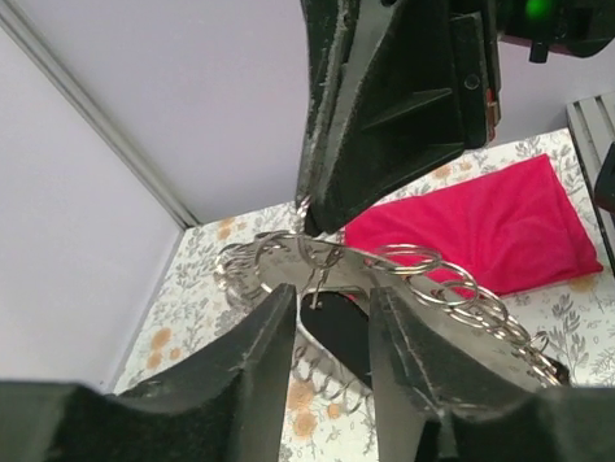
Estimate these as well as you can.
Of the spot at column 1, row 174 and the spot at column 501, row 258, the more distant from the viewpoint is the spot at column 1, row 174.
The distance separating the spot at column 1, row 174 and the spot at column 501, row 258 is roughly 69 centimeters.
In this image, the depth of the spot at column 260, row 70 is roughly 80 centimeters.
